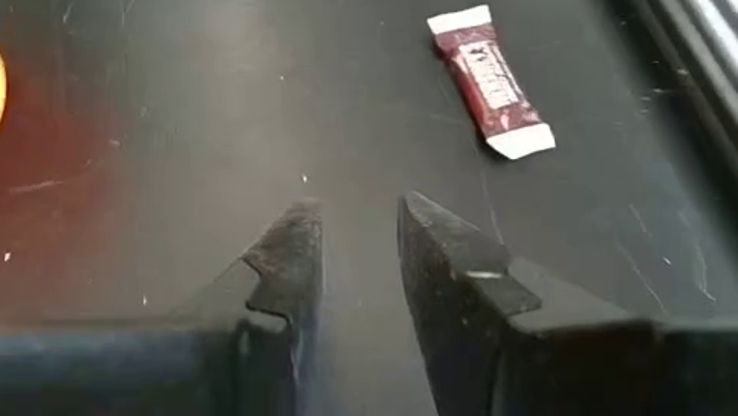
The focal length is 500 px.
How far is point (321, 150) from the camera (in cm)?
21.7
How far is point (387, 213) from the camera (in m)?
0.208
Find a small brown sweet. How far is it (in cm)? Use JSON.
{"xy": [489, 81], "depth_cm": 23.0}
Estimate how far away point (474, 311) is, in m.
0.068
